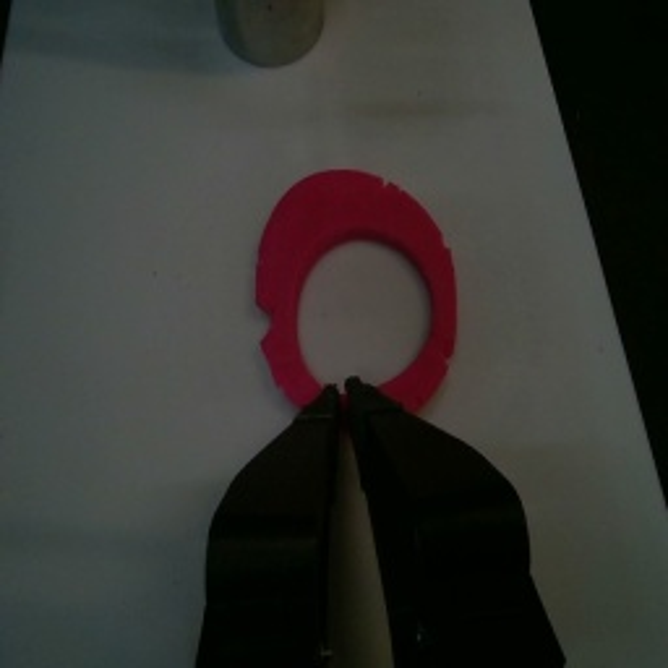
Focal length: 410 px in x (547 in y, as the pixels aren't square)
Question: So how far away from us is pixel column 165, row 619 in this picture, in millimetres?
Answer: ~127 millimetres

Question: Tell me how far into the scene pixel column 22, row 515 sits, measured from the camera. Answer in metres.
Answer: ~0.134 metres

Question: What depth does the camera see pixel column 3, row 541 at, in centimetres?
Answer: ~13.2 centimetres

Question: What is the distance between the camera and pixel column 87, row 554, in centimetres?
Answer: ~13.2 centimetres

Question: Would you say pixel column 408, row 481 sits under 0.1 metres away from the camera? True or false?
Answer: True

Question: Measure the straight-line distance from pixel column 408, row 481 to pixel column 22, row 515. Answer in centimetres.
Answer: ~13.2 centimetres

